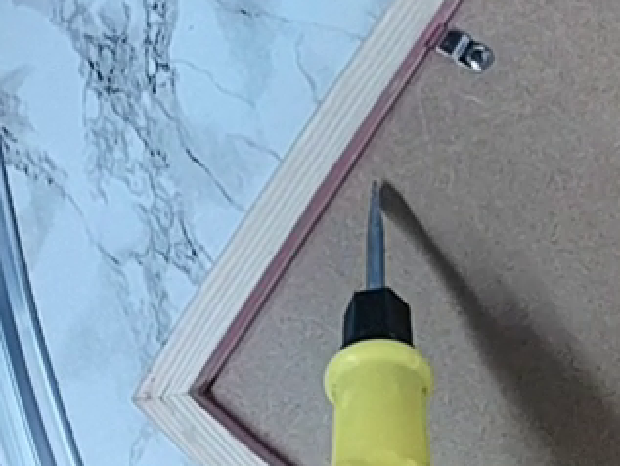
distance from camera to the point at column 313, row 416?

17.3 centimeters

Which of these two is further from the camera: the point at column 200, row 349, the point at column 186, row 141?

the point at column 186, row 141

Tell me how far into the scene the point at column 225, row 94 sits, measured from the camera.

21.6 centimeters

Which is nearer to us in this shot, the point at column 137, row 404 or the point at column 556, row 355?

the point at column 556, row 355

